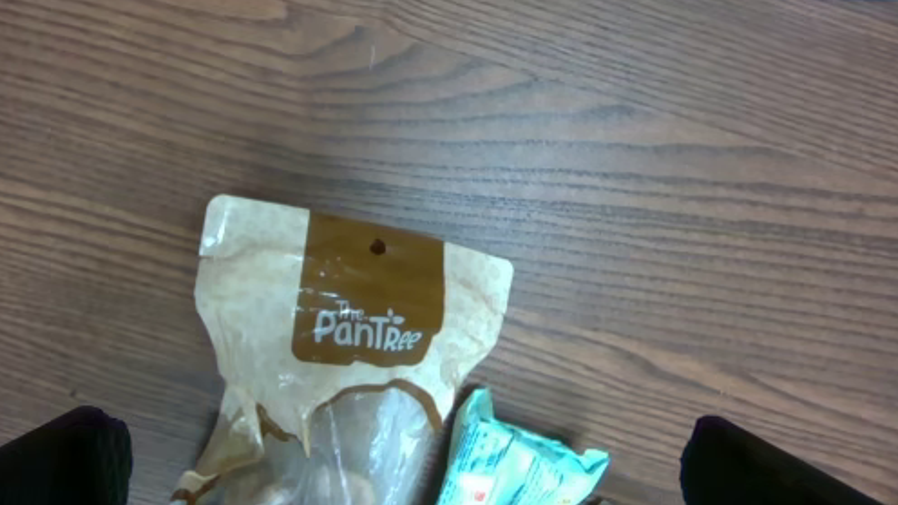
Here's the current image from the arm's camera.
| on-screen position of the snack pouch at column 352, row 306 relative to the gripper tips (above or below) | above |
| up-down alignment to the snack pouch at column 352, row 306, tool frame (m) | down by 0.066 |
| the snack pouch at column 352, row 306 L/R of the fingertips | left |
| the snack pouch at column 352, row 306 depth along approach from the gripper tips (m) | 0.142 |
